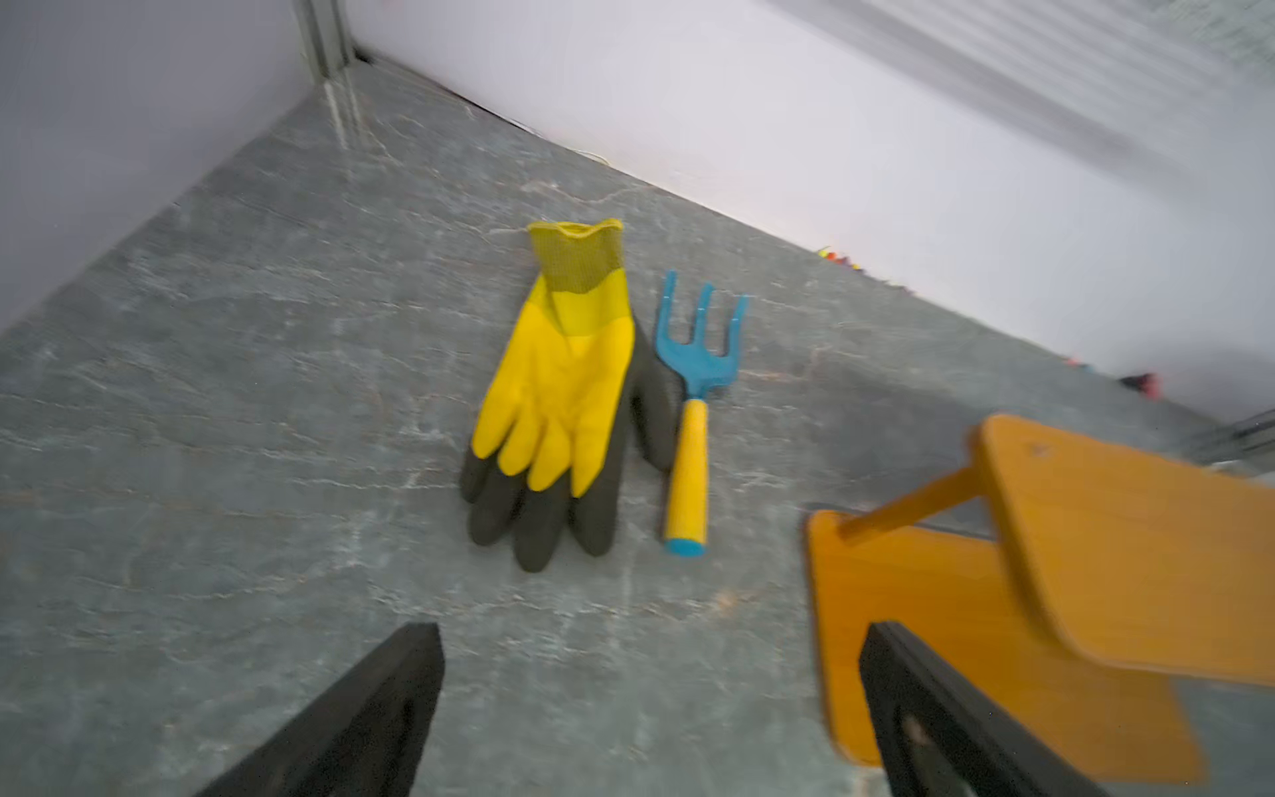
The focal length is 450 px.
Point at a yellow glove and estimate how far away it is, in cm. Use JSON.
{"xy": [578, 366], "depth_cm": 30.3}
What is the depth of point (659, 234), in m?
0.430
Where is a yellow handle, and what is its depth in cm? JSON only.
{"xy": [688, 488], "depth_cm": 28.1}
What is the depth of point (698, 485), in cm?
28.3
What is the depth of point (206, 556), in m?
0.212
